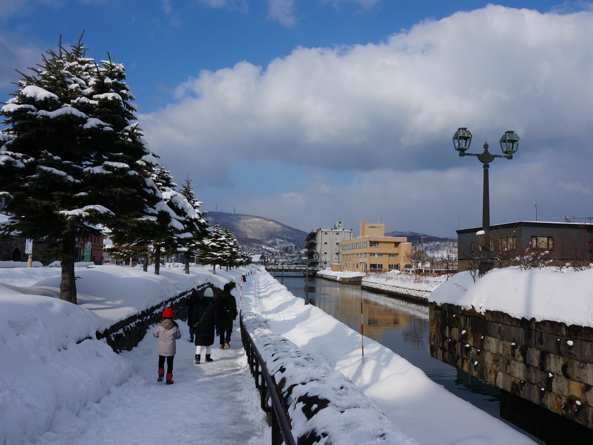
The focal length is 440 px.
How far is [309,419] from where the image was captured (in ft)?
14.9

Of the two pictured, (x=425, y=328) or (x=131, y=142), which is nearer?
(x=131, y=142)

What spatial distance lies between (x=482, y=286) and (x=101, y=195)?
10301 millimetres

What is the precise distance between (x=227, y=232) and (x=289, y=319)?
49.2 metres

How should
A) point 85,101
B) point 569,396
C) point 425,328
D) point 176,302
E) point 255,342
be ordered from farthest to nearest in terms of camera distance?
point 425,328 > point 176,302 > point 85,101 > point 255,342 > point 569,396

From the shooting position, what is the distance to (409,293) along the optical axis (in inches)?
1912

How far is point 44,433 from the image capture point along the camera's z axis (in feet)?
18.2

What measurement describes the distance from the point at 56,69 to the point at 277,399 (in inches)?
498

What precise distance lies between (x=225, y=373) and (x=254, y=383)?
1471 millimetres

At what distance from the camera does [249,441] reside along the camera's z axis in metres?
5.91

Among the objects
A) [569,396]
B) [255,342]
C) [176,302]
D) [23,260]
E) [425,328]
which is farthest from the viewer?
[23,260]

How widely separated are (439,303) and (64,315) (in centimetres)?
971

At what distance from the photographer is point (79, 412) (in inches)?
256

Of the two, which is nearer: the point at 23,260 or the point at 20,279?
the point at 20,279

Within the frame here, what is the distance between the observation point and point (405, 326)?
27.7 m

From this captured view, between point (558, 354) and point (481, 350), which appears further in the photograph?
point (481, 350)

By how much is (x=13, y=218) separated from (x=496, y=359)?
42.5 feet

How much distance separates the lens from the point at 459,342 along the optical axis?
11613mm

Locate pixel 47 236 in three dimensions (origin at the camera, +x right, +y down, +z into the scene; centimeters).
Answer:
(-695, 39, 1278)

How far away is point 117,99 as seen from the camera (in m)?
12.5

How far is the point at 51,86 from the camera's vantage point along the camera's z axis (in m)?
12.6

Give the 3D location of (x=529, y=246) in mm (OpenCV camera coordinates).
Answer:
(7623, 798, 13766)

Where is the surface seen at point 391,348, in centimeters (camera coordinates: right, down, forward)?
(451, 598, 2035)
